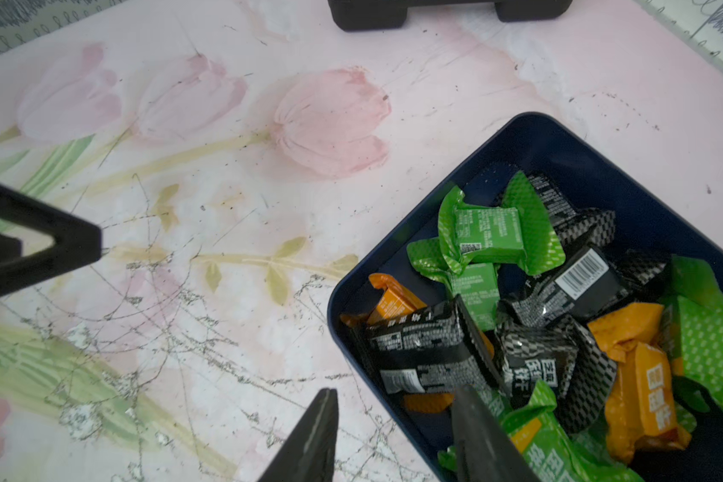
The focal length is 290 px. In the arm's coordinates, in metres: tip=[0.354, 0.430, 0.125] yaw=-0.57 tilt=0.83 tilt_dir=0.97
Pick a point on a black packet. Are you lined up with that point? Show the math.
Black packet: at (426, 348)
Spot straight below the gripper: (389, 384)
Error right in the image ~ 0.019 m
Error up in the image ~ 0.018 m
Image right, in the arm's axes = (cos(yaw), sin(yaw)) = (cos(-0.57), sin(-0.57)) = (0.842, -0.540)
Image up, in the arm's axes = (-sin(yaw), cos(yaw)) = (0.540, 0.842)
Move = error right * image right + error up * image up = 0.019 * (0.842, -0.540) + 0.018 * (0.540, 0.842) = (0.026, 0.005) m
Goal = tip + move = (0.354, 0.430) + (0.026, 0.005) = (0.380, 0.435) m
Distance to move = sqrt(0.026**2 + 0.005**2) = 0.026 m
Lined up (within 0.02 m)? 0.026 >= 0.02, so no
